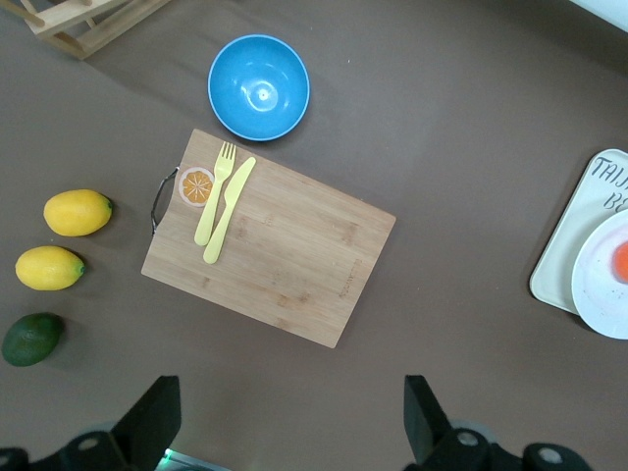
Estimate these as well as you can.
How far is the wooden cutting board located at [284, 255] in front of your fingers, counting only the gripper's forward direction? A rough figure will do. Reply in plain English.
42 cm.
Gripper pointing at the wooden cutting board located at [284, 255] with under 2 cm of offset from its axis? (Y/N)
N
